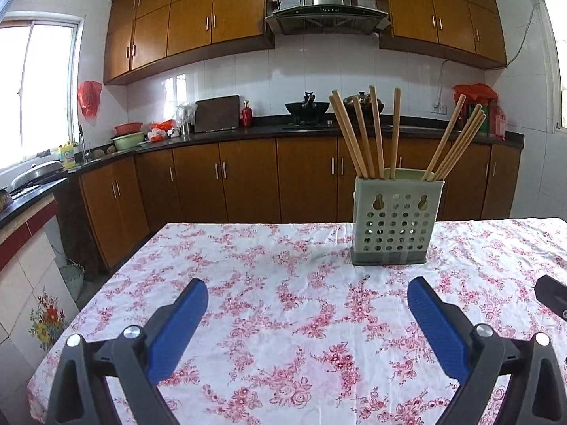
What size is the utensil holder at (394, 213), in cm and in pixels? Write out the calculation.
Real size ≈ 15.2 cm
Opposite edges: (393, 264), (400, 168)
Apparent size = √((400 - 393)² + (264 - 168)²) = 96 px
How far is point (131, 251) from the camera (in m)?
1.459
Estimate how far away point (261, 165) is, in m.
1.484
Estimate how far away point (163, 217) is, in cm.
165.4
